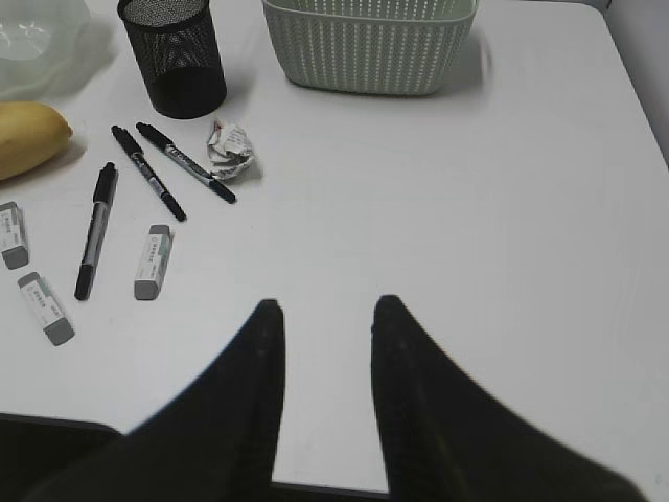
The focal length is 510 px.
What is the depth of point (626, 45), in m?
0.567
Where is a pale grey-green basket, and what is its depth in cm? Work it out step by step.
Position in the image: (351, 46)
Endpoints: (274, 47), (460, 47)
Apparent size = 460 - 274 = 186 px
Actual size ~ 17.4 cm
Distance from the camera = focal length * actual size / apparent size = 510 * 17.4 / 186 = 47.7 cm
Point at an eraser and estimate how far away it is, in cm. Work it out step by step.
Position in the image: (152, 269)
Endpoints: (143, 299), (164, 225)
Apparent size = sqrt((164 - 143)**2 + (299 - 225)**2) = 77 px
Actual size ~ 6.1 cm
Distance from the camera = focal length * actual size / apparent size = 510 * 6.1 / 77 = 40.4 cm
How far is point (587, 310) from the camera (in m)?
0.367
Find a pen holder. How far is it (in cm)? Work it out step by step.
Position in the image: (170, 31)
Endpoints: (138, 63), (217, 46)
Apparent size = sqrt((217 - 138)**2 + (63 - 46)**2) = 81 px
Actual size ~ 7.1 cm
Distance from the camera = focal length * actual size / apparent size = 510 * 7.1 / 81 = 44.7 cm
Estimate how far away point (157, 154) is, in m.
0.465
